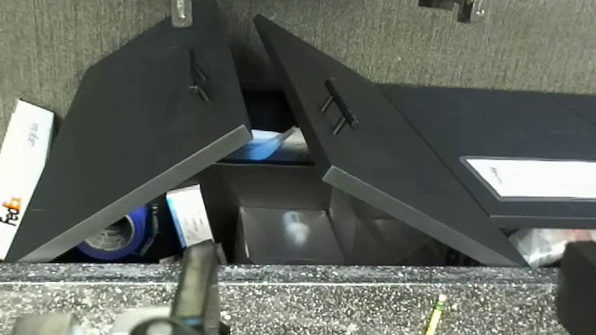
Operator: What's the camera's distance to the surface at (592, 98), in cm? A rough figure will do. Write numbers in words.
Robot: one hundred fifty-four centimetres
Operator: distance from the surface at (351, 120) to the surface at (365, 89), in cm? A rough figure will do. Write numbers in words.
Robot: forty-four centimetres
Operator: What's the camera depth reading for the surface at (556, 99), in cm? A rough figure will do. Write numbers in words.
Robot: one hundred fifty centimetres
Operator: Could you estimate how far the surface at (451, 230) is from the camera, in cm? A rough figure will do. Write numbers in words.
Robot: seventy-three centimetres
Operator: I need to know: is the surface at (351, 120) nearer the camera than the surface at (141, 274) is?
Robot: no
